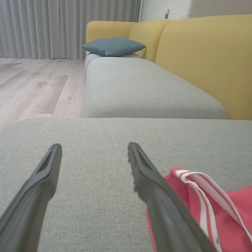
How far is the blue pillow at column 113, row 46 from me, looking through this camera? In millimeters, please.
=> 1615 mm.
I'd like to know how much farther the spot at pixel column 13, row 10 is than the spot at pixel column 112, row 187 from where the camera is. In millimeters, please.
=> 2562 mm.
The spot at pixel column 190, row 96: less than 1100 mm from camera? Return a boolean.
=> True
What depth does the camera see the spot at pixel column 29, row 46 at? In millimeters, please.
=> 3152 mm.
Depth-wise, which is further back, the spot at pixel column 240, row 12 or the spot at pixel column 13, row 156?
=> The spot at pixel column 240, row 12.
Please tell me the depth of the spot at pixel column 57, row 128 as seen from the camera. In millimeters, please.
=> 395 mm.
Estimate the true distance between the spot at pixel column 190, row 96 and the blue pillow at column 113, row 46. In millimeters, please.
=> 1128 mm.
